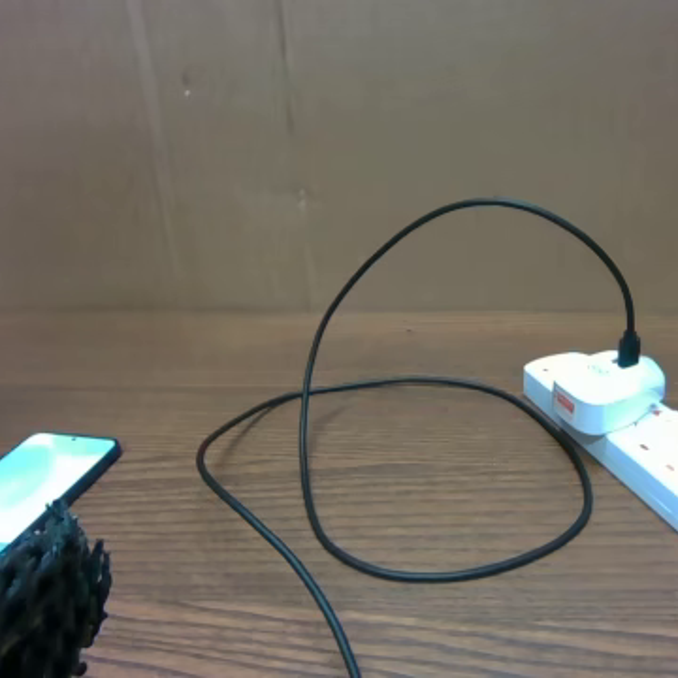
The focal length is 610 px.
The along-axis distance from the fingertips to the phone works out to 10.2 inches.
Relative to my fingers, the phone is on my left.
